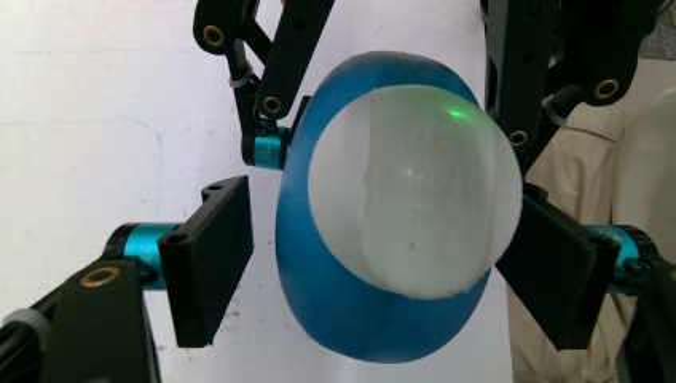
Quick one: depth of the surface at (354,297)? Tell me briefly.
It's 3.8 in away.
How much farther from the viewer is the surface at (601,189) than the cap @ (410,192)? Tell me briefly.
13.3 in farther.
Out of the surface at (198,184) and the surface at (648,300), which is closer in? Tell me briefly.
The surface at (648,300).
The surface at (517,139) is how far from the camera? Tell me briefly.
Close to 4.3 in.
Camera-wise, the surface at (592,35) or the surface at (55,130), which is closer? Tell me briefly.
The closer one is the surface at (592,35).
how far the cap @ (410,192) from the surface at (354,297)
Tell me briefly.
I get 1.8 in.
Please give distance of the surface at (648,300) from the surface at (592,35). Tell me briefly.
About 3.0 in apart.
